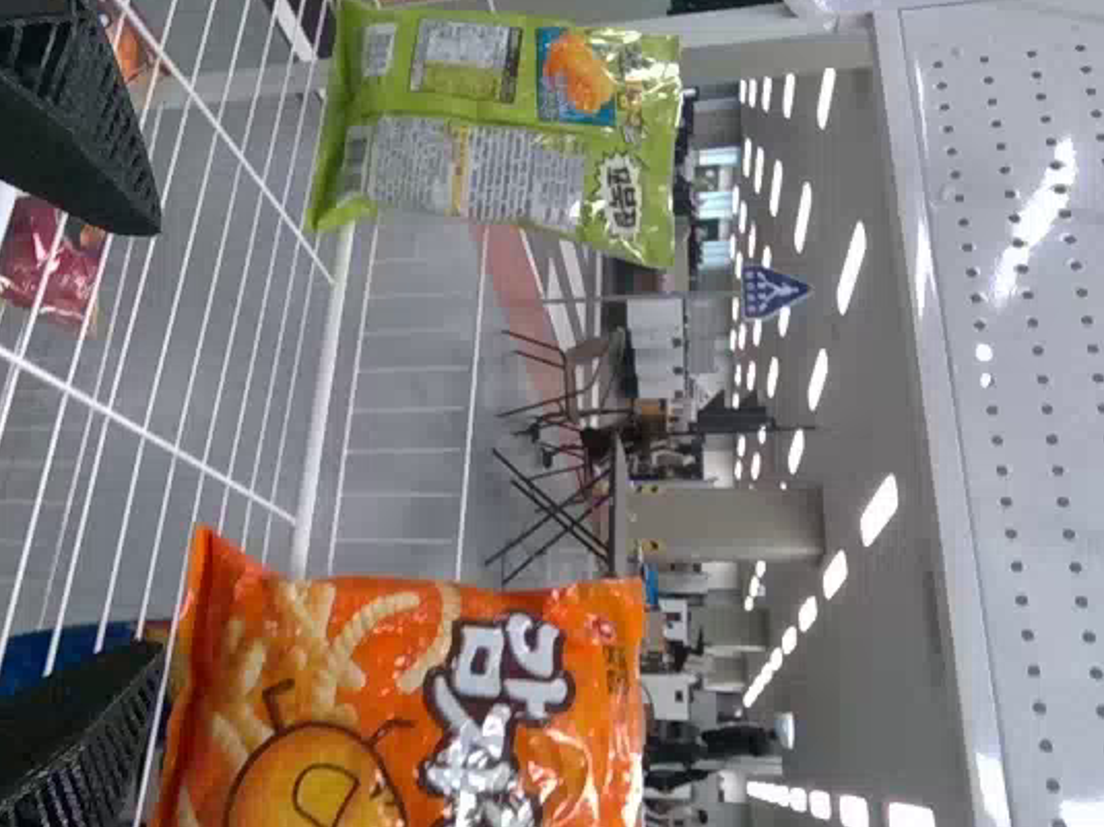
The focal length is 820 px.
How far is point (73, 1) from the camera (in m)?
0.124
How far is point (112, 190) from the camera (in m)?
0.141
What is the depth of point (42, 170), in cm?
13.2
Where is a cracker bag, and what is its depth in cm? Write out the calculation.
Location: (397, 747)
Endpoints: (173, 711), (639, 767)
Size in the image = √((639 - 173)² + (767 - 711)²) = 469 px
Real size ≈ 21.8 cm
Depth = focal length × real size / size in the image = 820 × 21.8 / 469 = 38.1 cm
